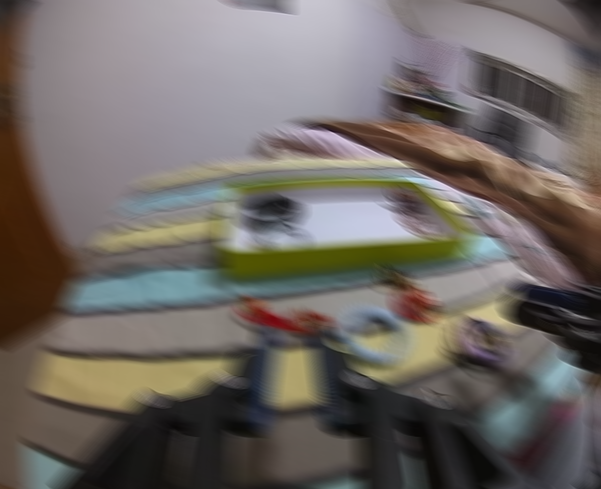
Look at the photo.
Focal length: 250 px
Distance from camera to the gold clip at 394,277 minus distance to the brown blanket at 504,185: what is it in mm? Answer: About -391 millimeters.
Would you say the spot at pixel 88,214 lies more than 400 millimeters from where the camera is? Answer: Yes.
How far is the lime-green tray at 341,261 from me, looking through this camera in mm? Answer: About 236 millimeters.
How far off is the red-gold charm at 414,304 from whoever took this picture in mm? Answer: About 202 millimeters.
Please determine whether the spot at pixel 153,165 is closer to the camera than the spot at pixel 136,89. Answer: No.
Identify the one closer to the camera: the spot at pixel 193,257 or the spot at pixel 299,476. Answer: The spot at pixel 299,476.
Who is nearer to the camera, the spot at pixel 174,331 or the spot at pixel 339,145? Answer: The spot at pixel 174,331.
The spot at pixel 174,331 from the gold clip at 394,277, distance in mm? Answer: About 205 millimeters.
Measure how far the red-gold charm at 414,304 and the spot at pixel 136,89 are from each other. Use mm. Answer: About 1299 millimeters.
